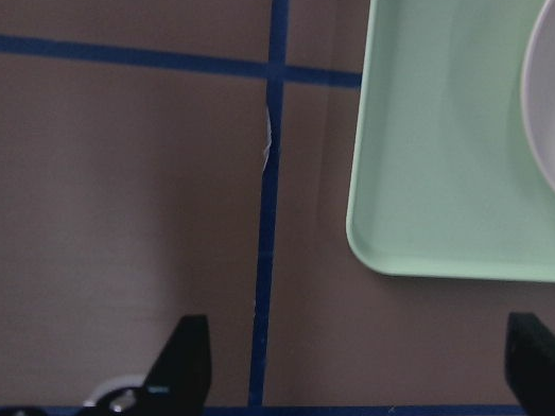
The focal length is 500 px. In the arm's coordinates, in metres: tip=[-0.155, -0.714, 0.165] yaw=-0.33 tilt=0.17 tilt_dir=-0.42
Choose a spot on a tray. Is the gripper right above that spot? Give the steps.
Tray: at (452, 200)
Spot straight below the gripper: (301, 219)
Gap right in the picture ≈ 0.098 m
Gap up in the picture ≈ 0.009 m
Picture right, in the arm's axes = (cos(yaw), sin(yaw)) = (cos(-0.33), sin(-0.33)) = (0.946, -0.324)
Picture up, in the arm's axes = (-sin(yaw), cos(yaw)) = (0.324, 0.946)
Move = gap right · picture right + gap up · picture up = 0.098 · (0.946, -0.324) + 0.009 · (0.324, 0.946) = (0.096, -0.023) m
New position = tip + move = (-0.155, -0.714) + (0.096, -0.023) = (-0.059, -0.737) m
Length of the move = √(0.096² + (-0.023)²) = 0.099 m
Lined up (within 0.02 m)? 0.099 ≥ 0.02, so no
